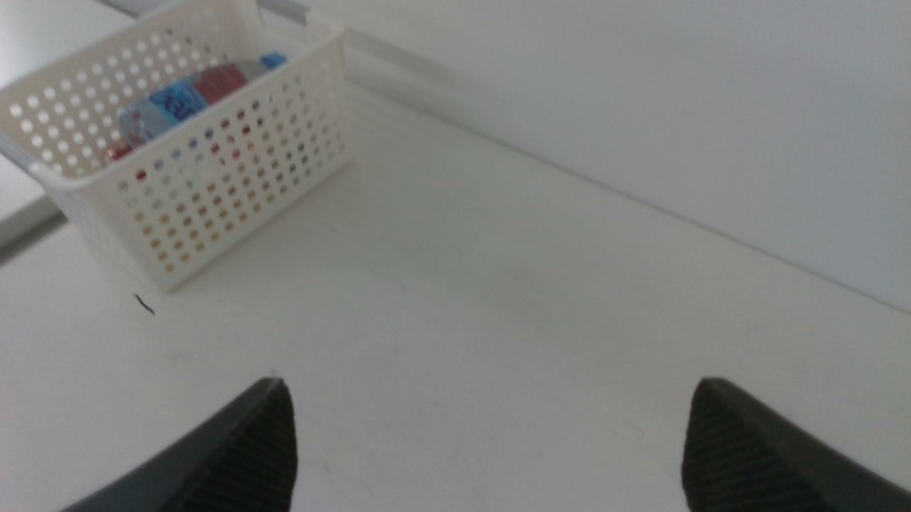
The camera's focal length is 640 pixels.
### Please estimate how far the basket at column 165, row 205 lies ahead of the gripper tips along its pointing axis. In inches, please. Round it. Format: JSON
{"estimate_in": 15}

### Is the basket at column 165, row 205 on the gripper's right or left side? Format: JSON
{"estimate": "left"}

